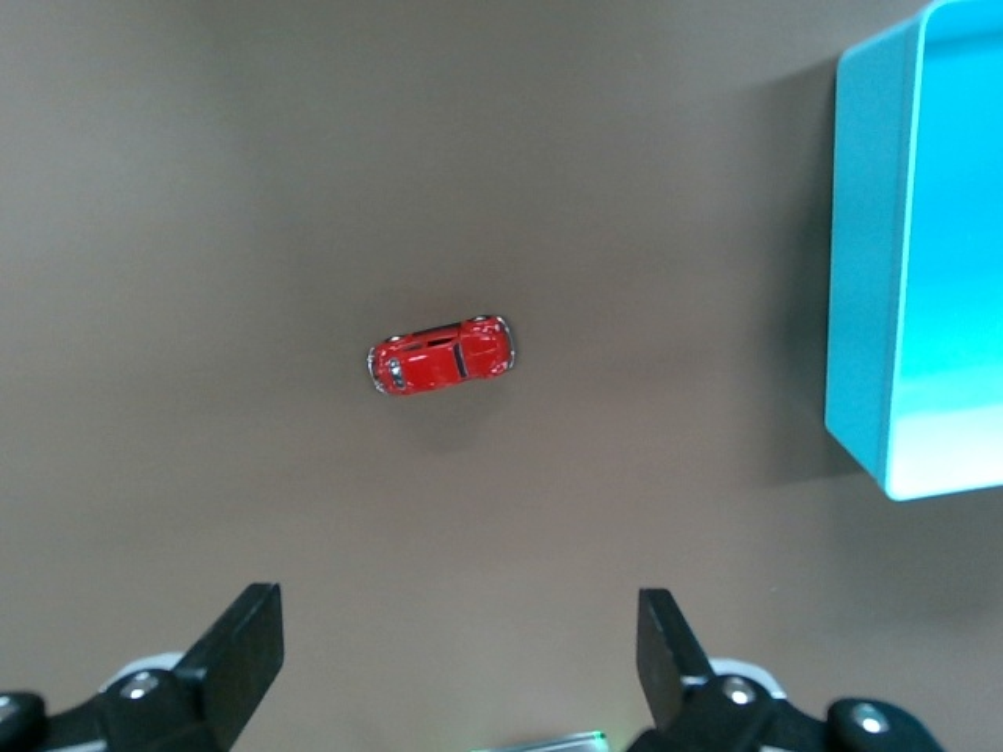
**Does the red beetle toy at (441, 356) measure less than 7 cm from side to side? Answer yes or no.**
yes

**The red beetle toy at (441, 356) length? (in centimetres)**
approx. 11.2 cm

**How far are the blue box at (872, 265) and the red beetle toy at (441, 356) from each other? (in centimetres)**
approx. 30.6 cm

**The red beetle toy at (441, 356) — depth? (in centimetres)**
approx. 44.8 cm

